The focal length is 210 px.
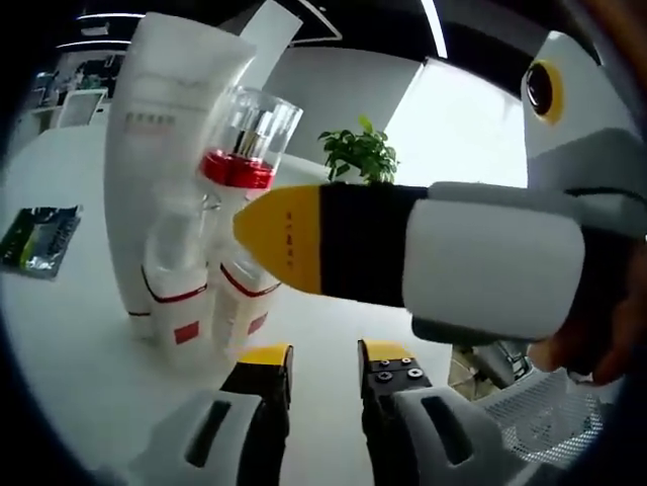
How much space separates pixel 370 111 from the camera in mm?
2227

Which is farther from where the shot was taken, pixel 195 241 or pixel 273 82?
pixel 273 82

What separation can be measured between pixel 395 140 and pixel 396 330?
2454mm

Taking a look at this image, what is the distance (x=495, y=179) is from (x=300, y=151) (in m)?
2.486

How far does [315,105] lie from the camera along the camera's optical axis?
254.6 cm

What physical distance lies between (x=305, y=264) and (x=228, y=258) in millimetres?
55

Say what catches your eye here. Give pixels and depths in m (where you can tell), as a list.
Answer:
- mesh chair [546,425]
- green packet [40,239]
- white table [71,344]
- tall white tube [167,122]: 0.055 m
- potted plant [361,154]: 0.842 m

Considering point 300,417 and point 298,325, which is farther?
point 298,325

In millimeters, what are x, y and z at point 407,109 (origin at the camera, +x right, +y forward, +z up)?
(959, 2048, 1583)

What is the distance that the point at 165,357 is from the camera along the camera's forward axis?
98 mm

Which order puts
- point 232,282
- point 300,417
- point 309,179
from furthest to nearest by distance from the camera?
1. point 309,179
2. point 300,417
3. point 232,282

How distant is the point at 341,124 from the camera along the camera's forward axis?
7.951ft

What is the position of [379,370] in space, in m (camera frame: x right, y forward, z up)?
(0.022, 0.077, -0.054)

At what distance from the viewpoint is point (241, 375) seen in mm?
72

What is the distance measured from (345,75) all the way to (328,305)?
3.161m

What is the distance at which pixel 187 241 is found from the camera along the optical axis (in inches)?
2.53

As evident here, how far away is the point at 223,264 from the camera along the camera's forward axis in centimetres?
8.8

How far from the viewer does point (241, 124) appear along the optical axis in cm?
8.4
